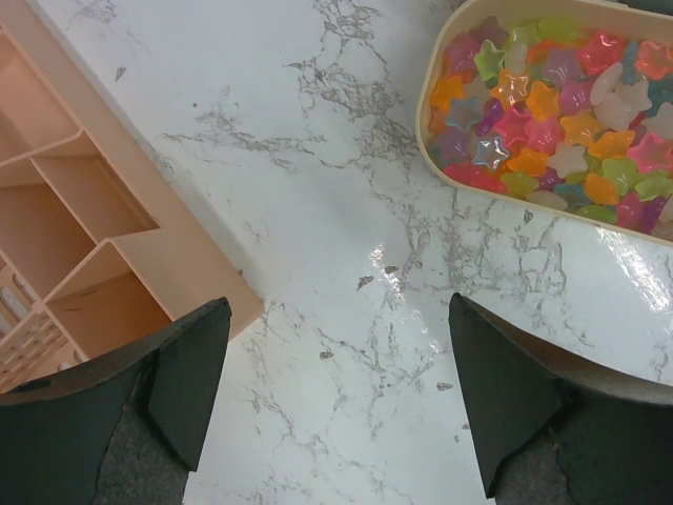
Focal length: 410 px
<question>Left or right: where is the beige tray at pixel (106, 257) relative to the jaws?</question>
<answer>left</answer>
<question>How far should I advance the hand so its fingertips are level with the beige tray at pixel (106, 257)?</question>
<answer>2.7 in</answer>
